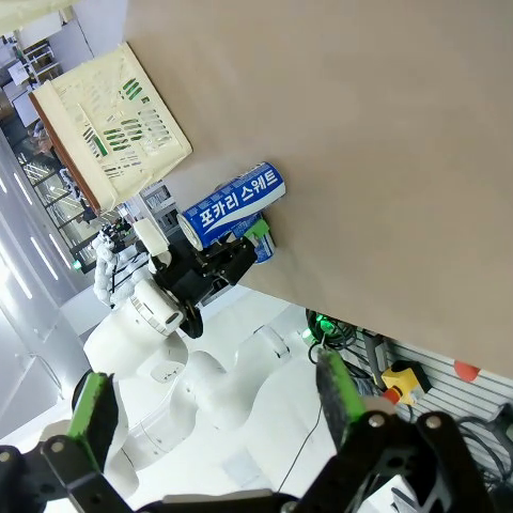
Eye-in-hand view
[request] Any idea how wide the blue can at pixel [252, 191] is, in cm? Digits only.
[reply] 4.7
[request] distance camera the blue can at pixel [252, 191]
(in cm) Digits only.
[reply] 45.7
[request] Please tell me the depth of the basket as seen from the camera. (in cm) Digits only.
[reply] 63.3
